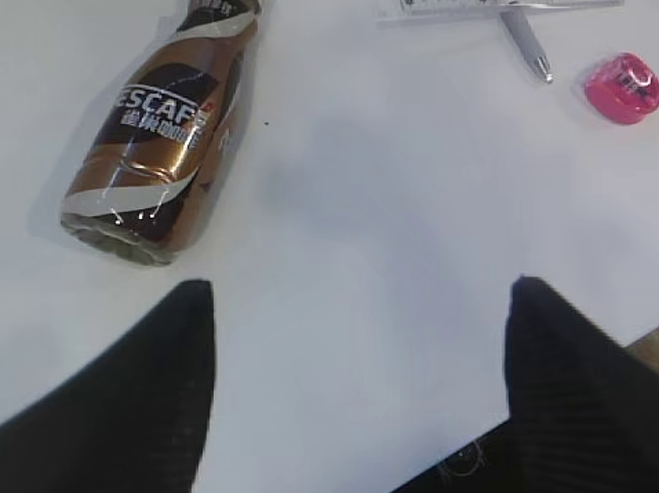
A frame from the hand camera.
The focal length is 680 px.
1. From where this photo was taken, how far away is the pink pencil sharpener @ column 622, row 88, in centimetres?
40.4
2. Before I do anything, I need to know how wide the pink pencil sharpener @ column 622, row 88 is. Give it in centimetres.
3.8
